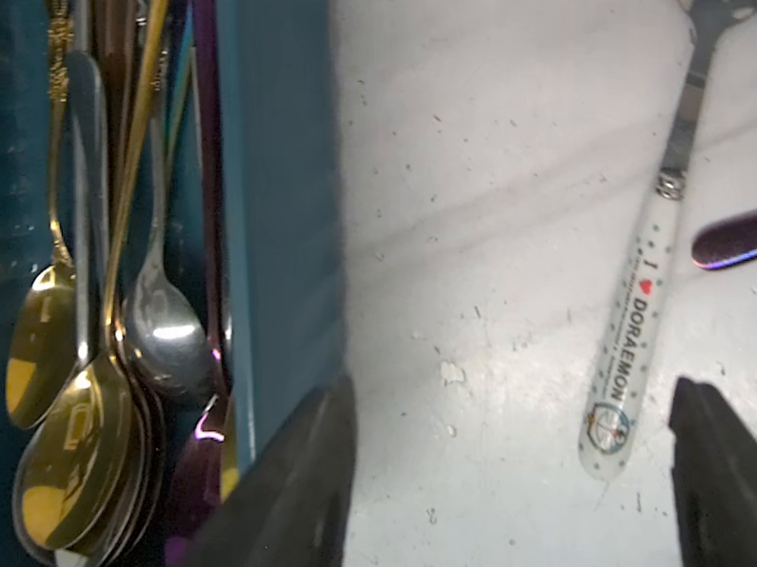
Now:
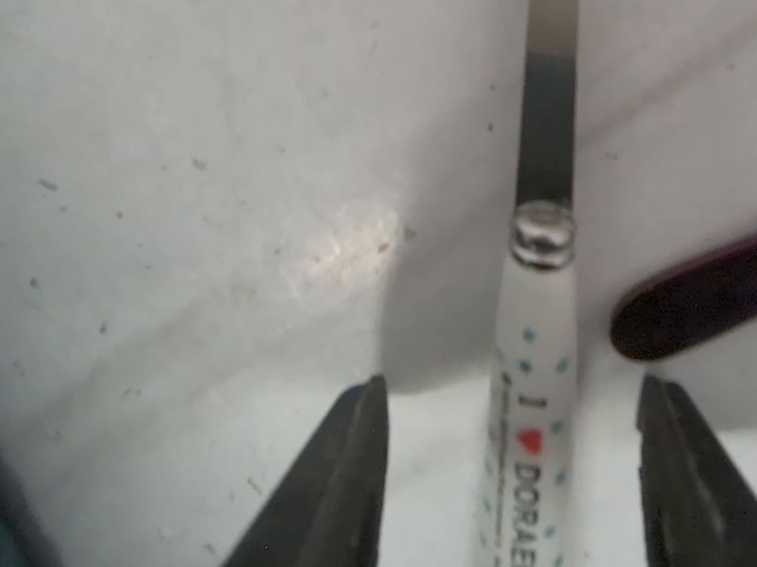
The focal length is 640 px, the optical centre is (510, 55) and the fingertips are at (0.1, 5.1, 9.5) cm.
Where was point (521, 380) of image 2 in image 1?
[647, 251]
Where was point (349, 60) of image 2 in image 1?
[598, 89]
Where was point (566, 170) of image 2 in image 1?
[684, 161]
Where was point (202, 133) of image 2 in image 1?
[519, 108]
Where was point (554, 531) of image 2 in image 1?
[646, 346]
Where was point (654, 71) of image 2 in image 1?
[733, 123]
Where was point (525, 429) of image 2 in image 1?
[644, 279]
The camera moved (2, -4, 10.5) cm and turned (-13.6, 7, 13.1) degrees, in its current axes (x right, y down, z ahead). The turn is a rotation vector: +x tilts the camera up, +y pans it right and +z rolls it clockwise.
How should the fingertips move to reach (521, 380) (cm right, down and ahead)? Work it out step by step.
Match in image 1: (647, 251)
Lens distortion: small
Without the rotation = (647, 251) rotated by (13.6, -7, -13.1) degrees = (585, 67)
Parallax in y = 67 - 380 = -313 px
Pixels from centre = 67 - 55 = 12 px
Depth = (focal length * move down - pixels from centre * move ahead) / parallax = (640 * (-4) - 12 * 10.5) / (-313) = (-2560 - 126) / (-313) = -2686 / (-313) = 8.6 cm
Right of the camera ~ 0.1 cm
Down from the camera ~ 4.1 cm
Offset = (right, down, depth) - fingertips = (0.1, 4.1, 8.6) - (0.1, 5.1, 9.5) = (0.0, -1.0, -0.9) cm
Between the fingers? maybe
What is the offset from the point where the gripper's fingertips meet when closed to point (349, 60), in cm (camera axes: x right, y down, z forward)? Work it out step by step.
Match in image 1: (598, 89)
Lens distortion: small
Without the rotation = (598, 89) rotated by (13.6, -7, -13.1) degrees = (508, -75)
Parallax in x = 508 - 349 = 159 px
Pixels from centre = 508 - 510 = -2 px
Depth = (focal length * move right - pixels from centre * move ahead) / parallax = (640 * 2 - (-2) * 10.5) / 159 = (1280 - (-21)) / 159 = 1301 / 159 = 8.2 cm
Right of the camera = (x - centre x) * depth / focal length = (349 - 510) * 8.2 / 640 = -2.1 cm
Down from the camera = (y - centre y) * depth / focal length = (60 - 55) * 8.2 / 640 = 0.1 cm
Offset = (right, down, depth) - fingertips = (-2.1, 0.1, 8.2) - (0.1, 5.1, 9.5) = (-2.2, -5.0, -1.3) cm
Between the fingers? no
